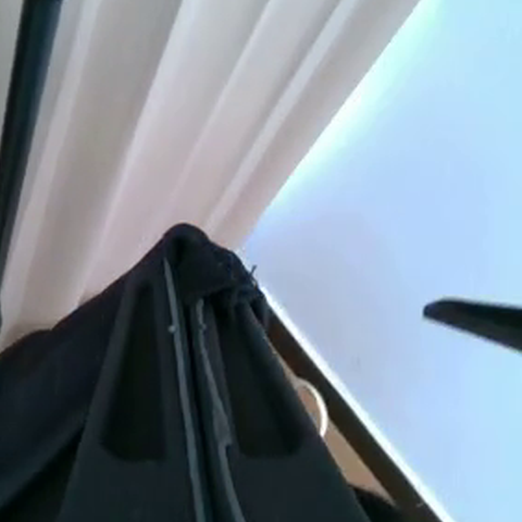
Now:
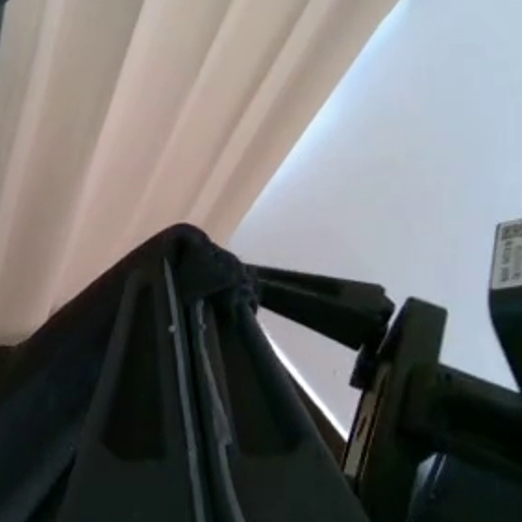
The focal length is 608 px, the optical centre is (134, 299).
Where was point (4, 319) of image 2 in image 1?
[31, 311]
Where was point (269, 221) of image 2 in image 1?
[291, 213]
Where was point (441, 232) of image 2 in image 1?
[473, 232]
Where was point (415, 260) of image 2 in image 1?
[445, 259]
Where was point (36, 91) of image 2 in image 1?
[71, 86]
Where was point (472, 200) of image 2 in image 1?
[507, 200]
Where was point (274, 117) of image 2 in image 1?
[306, 113]
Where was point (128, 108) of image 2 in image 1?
[161, 103]
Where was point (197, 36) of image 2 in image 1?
[232, 31]
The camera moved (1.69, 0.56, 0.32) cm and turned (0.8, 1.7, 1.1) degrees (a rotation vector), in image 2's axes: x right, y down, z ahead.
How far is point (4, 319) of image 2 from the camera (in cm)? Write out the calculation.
Same point in image 1: (31, 311)
Lens distortion: small
Without the rotation = (31, 311) rotated by (-0.8, -1.7, -1.1) degrees = (13, 322)
Shift in x = 13 - 4 = 9 px, too small to triangulate
Estimated depth ≈ 127.6 cm
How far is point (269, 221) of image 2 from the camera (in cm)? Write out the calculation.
Same point in image 1: (291, 213)
Lens distortion: small
Without the rotation = (291, 213) rotated by (-0.8, -1.7, -1.1) degrees = (270, 219)
Shift in y = 219 - 221 = -2 px, too small to triangulate
Estimated depth ≈ 148.5 cm
